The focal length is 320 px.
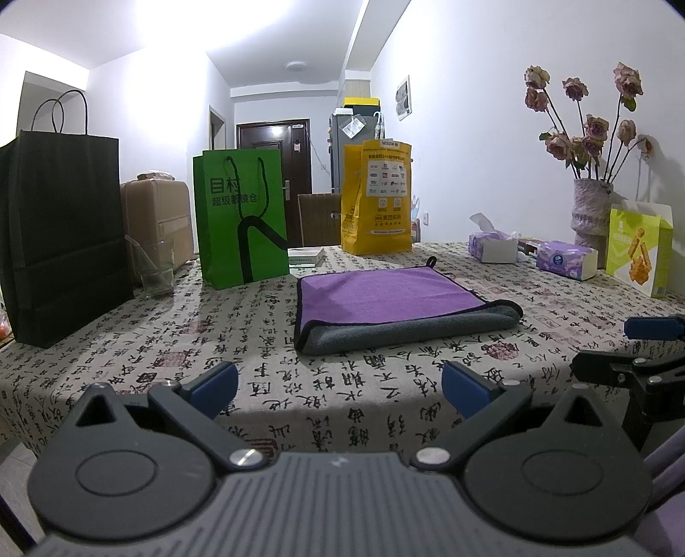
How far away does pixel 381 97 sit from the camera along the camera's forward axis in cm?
311.5

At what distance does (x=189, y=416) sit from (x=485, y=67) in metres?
1.709

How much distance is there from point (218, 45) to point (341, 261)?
3.527 meters

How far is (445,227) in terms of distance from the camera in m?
1.949

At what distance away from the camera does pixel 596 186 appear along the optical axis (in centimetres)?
60.3

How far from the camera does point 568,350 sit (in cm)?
30.2

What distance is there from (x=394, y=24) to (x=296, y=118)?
2.708 meters

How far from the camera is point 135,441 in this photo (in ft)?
0.180

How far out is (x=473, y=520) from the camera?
39mm

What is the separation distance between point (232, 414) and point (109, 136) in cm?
355.1

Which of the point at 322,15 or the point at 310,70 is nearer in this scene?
the point at 322,15

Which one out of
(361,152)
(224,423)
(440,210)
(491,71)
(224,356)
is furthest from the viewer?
(440,210)

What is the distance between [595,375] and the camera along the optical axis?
13.2cm

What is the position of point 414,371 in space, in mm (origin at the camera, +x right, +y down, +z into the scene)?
(73, 84, 301)

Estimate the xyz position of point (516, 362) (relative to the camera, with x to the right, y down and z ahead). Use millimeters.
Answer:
(186, 81, 296)

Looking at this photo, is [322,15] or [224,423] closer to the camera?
[224,423]

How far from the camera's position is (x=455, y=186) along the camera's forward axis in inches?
68.14

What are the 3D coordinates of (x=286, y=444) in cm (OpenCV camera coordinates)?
(-4.7, 13.6, 24.8)

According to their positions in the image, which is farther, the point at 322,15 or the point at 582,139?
the point at 322,15

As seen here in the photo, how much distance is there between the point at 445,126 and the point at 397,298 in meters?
1.695

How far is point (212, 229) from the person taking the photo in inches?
22.13

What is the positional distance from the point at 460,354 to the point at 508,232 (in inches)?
45.91

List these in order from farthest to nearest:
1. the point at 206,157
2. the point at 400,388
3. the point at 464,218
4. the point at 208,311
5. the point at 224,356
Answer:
the point at 464,218, the point at 206,157, the point at 208,311, the point at 224,356, the point at 400,388
